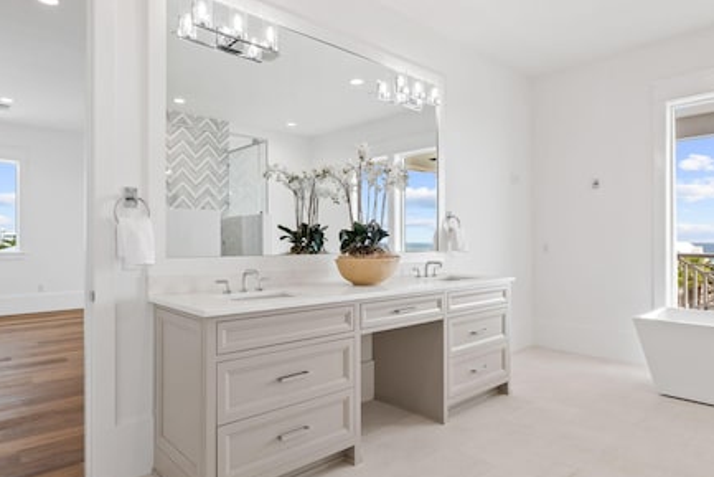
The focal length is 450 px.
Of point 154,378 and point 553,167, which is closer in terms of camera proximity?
point 154,378

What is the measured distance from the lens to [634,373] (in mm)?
3846

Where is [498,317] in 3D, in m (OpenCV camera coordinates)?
(0.98, 0.55, 3.22)

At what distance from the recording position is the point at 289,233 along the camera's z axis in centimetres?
274

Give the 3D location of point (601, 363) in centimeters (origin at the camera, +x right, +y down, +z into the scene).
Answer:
(215, 112, 415)

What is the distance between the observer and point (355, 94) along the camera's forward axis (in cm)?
311

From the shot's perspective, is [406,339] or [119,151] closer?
[119,151]

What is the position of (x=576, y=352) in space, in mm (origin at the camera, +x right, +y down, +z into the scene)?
(2106, 1108, 4517)

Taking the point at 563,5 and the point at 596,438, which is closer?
the point at 596,438

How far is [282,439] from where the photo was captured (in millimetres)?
1911

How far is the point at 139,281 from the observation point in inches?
81.8

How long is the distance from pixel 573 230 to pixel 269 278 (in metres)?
3.31

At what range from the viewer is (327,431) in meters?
2.08

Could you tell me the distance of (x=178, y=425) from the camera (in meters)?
1.89

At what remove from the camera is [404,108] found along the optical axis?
11.3 feet

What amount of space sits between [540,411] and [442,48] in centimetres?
285

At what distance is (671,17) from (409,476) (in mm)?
3880

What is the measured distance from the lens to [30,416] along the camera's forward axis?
2.68m

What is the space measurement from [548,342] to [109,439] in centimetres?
412

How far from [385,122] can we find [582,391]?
242 centimetres

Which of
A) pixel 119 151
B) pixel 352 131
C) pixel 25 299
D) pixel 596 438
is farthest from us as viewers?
pixel 25 299

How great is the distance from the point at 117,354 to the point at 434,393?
180 cm

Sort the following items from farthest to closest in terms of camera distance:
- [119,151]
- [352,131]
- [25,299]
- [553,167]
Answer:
[25,299], [553,167], [352,131], [119,151]
